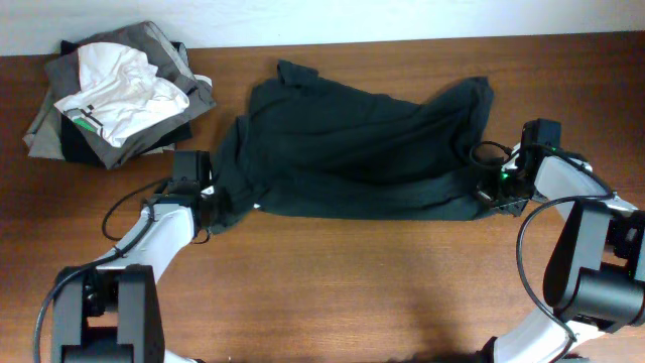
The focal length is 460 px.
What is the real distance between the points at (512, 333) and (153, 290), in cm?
49.3
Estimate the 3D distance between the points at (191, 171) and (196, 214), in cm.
8.2
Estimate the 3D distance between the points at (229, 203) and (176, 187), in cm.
13.9
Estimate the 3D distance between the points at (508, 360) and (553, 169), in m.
0.275
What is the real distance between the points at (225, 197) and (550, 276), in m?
0.547
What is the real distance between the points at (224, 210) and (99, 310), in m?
0.366
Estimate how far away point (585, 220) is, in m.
0.488
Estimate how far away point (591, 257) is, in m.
0.485
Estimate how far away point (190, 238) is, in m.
0.645
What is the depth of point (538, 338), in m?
0.575
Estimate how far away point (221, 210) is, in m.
0.842
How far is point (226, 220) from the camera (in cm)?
84.2
